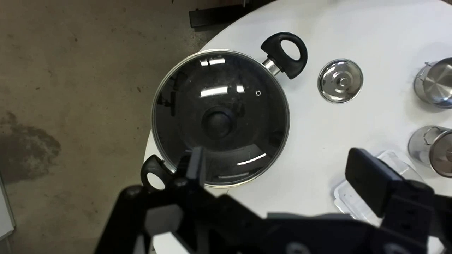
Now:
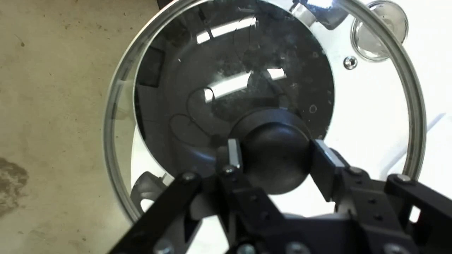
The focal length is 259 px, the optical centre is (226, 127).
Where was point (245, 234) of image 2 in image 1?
on the gripper
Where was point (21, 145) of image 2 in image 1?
[59, 122]
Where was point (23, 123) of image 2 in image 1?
[64, 104]
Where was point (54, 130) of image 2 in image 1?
[88, 114]
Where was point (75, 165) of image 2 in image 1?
[99, 146]
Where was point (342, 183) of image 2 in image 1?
on the gripper
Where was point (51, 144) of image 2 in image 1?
[83, 125]
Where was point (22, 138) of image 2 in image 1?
[61, 116]
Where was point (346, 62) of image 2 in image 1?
[313, 100]
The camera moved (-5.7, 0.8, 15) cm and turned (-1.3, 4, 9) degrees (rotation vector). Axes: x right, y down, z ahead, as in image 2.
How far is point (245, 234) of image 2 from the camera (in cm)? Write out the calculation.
In image 1: it moves with the camera, so can't triangulate
Depth by eye ≈ 9.0 cm
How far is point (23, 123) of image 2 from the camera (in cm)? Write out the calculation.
In image 1: (64, 104)
Lens distortion: small
Without the rotation = (64, 104) rotated by (1.3, -4, -9) degrees = (35, 125)
Disparity in x = 35 − 23 = 12 px
Pixels from centre = 35 − 226 = -191 px
Depth = (focal length × move right − pixels from centre × move ahead) ÷ disparity = (259 × (-5.7) − (-191) × 15) ÷ 12 = (-1476.3 − (-2865)) ÷ 12 = 1388.7 ÷ 12 = 115.7 cm
